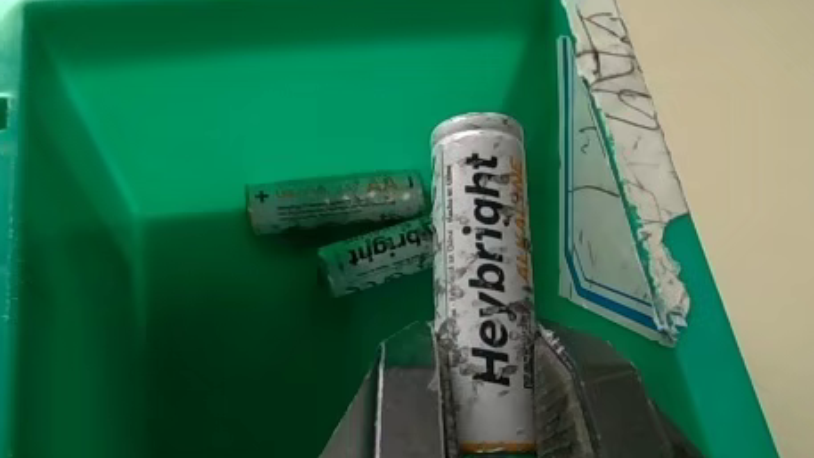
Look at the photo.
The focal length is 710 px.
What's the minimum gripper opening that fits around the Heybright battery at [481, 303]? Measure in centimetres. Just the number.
1.3
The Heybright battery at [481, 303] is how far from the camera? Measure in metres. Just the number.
0.096
